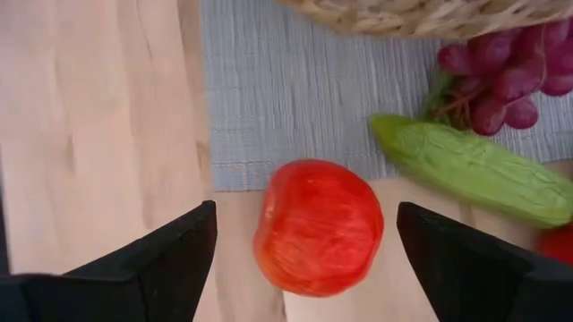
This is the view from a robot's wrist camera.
Does the red tomato near 319,227 appear deeper in the image than the green cucumber near 474,174? (Y/N)
N
Next, the distance between the red tomato near 319,227 and the green cucumber near 474,174. (in cm)
10.0 cm
How far does the camera sit from the spot at pixel 406,190? (in cm)
20.2 cm
